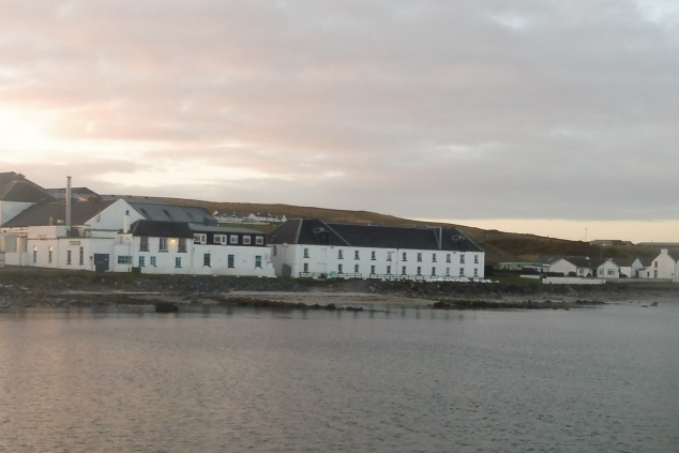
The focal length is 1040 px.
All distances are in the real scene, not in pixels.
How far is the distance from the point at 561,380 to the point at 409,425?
10.4 m

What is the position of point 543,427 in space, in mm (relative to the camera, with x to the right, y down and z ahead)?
(4375, 4321, 22057)

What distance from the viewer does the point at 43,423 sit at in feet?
71.1

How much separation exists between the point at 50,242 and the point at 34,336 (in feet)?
134

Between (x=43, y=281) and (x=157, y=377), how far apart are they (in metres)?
40.8

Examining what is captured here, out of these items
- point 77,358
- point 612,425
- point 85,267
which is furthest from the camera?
point 85,267

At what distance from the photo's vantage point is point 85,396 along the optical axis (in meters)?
25.4

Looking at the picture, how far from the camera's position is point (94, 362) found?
107 ft

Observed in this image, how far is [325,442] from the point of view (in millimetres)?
19762

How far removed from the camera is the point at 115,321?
50.4 m

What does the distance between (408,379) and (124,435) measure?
12.0 metres

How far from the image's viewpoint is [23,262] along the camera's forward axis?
81.3 metres

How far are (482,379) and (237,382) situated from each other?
751 centimetres

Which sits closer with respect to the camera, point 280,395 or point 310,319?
point 280,395

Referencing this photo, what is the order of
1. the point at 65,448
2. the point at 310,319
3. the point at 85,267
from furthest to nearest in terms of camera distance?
1. the point at 85,267
2. the point at 310,319
3. the point at 65,448

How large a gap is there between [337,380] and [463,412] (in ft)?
20.5

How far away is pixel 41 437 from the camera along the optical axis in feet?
65.8

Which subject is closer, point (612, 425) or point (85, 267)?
point (612, 425)

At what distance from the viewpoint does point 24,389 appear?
26.4 m

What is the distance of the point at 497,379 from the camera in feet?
102

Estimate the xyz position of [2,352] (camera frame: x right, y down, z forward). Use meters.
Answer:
(-10.89, 4.11, 34.53)

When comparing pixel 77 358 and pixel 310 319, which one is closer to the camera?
pixel 77 358

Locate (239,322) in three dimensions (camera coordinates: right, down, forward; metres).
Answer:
(-4.95, 4.80, 52.15)
